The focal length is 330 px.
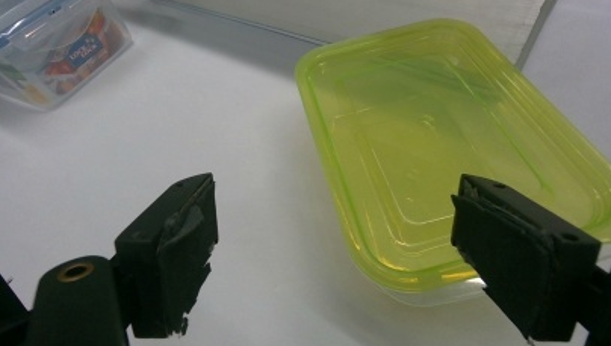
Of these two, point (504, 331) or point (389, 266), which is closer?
point (389, 266)

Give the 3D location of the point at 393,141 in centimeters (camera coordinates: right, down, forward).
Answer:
(5.6, -2.0, 20.7)

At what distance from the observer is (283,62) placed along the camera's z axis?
0.915ft

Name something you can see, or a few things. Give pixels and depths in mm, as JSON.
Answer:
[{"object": "green box", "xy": [440, 145], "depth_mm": 201}]

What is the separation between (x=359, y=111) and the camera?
221 millimetres

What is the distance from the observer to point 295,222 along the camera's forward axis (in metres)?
0.191

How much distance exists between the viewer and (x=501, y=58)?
176mm

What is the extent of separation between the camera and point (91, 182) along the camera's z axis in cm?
23.3

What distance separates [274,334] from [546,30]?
0.966 feet

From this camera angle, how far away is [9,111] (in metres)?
0.294

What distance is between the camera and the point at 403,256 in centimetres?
16.5

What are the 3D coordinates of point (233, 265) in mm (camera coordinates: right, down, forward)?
(-40, 51, 181)

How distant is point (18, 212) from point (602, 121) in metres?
0.387

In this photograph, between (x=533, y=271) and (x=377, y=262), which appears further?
(x=377, y=262)

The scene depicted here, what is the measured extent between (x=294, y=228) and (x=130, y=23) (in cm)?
31.8

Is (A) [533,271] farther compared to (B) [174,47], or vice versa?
(B) [174,47]

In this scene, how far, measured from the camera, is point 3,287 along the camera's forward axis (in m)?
0.192

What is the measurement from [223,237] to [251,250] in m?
0.020
